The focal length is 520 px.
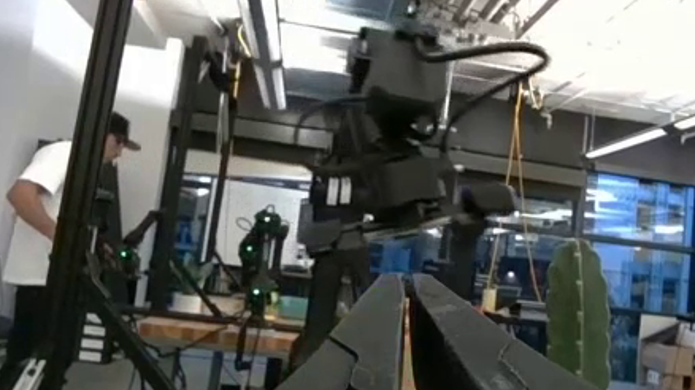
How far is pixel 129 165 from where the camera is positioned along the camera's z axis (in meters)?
4.35

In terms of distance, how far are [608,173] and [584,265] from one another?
208.39 inches

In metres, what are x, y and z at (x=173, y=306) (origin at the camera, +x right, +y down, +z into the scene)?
(-0.726, 0.470, 2.176)

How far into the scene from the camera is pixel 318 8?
13.527 ft

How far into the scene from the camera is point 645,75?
4.38 metres

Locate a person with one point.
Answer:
(34, 252)

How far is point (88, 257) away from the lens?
2.514 feet

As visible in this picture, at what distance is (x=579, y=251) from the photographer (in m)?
0.56

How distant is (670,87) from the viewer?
4.49 meters

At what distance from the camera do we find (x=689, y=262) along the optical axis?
5176 millimetres

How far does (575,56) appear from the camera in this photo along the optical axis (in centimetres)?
437.1

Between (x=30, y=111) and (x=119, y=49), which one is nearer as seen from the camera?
(x=119, y=49)

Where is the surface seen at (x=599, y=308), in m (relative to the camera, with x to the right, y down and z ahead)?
(0.274, 0.124, 0.547)

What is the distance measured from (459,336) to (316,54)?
4.80 meters

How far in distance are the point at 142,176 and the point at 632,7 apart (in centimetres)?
397.1

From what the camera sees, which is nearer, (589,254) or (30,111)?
(589,254)

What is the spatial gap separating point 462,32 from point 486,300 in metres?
2.37

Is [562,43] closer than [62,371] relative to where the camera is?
No
